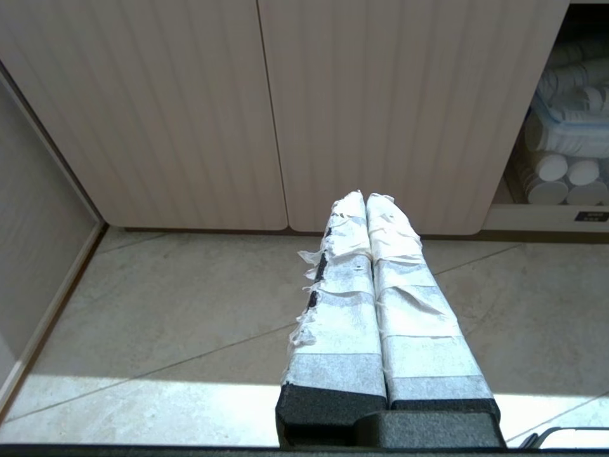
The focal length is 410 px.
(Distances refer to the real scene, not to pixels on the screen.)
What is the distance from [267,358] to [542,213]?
655 mm

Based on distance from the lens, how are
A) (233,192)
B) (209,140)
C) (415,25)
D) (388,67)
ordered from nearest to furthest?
1. (415,25)
2. (388,67)
3. (209,140)
4. (233,192)

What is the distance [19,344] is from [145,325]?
21.5 centimetres

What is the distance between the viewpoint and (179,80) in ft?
2.242

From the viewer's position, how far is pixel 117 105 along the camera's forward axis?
734 millimetres

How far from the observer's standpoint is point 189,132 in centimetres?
76.2

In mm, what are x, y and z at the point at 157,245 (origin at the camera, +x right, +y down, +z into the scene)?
(-345, 41, 1004)

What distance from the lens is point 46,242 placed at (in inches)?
34.04

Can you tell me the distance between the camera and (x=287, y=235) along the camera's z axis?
3.279 ft

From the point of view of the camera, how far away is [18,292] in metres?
0.791

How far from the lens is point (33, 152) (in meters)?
0.831

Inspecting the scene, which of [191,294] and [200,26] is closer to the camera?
[200,26]

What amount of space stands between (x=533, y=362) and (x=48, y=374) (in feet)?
3.006

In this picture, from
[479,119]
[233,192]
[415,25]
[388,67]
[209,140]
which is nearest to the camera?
[415,25]

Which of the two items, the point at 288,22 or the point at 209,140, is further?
the point at 209,140

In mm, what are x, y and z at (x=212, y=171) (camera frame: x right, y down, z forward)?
(-178, -111, 827)

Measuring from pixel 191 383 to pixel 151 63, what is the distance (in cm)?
55.0

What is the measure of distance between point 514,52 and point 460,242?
46.8 cm

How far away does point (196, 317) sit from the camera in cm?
86.4

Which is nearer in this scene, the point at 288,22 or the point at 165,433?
the point at 288,22

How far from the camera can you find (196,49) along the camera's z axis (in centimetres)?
63.9

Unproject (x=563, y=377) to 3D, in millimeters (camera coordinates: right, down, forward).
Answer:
(482, 277, 731)

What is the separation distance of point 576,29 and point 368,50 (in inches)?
28.76
